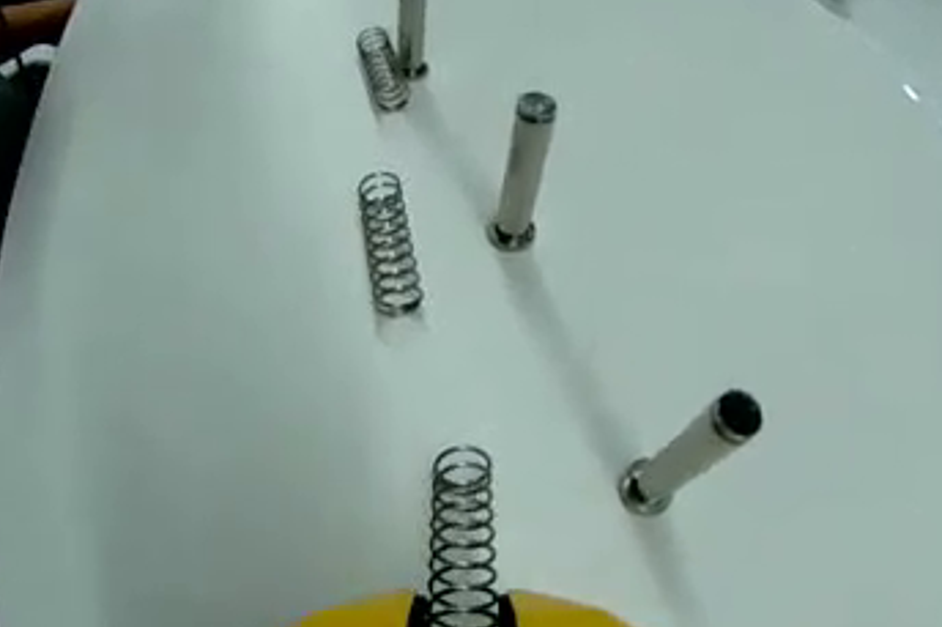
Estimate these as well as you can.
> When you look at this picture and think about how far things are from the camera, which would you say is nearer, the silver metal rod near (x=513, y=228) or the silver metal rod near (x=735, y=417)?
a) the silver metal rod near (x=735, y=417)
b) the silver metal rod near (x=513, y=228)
a
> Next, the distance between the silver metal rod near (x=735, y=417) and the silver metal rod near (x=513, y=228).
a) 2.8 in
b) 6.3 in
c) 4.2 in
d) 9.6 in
c
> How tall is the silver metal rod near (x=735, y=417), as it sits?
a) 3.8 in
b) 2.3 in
b
